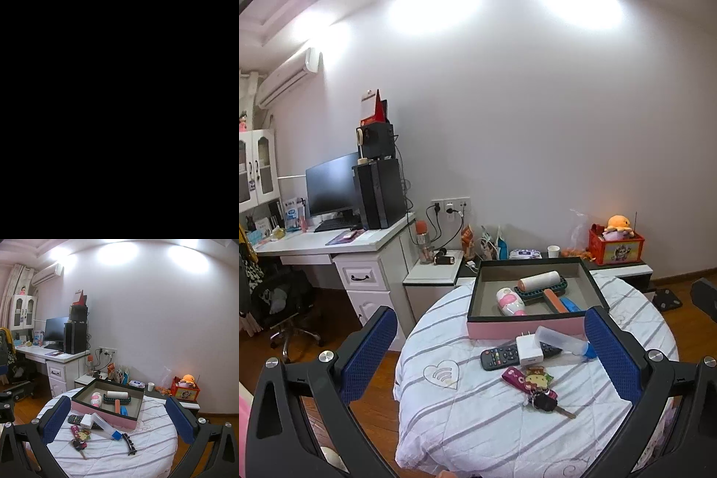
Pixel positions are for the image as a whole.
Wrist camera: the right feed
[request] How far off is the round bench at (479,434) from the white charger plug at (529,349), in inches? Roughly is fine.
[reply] 6 in.
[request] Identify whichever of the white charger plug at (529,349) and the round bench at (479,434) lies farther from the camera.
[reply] The white charger plug.
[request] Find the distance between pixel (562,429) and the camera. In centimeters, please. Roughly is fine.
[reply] 21 cm.
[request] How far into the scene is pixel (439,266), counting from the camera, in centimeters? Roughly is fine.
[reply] 131 cm.
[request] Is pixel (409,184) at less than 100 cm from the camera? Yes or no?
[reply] No.
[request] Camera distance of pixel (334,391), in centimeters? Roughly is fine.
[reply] 5 cm.
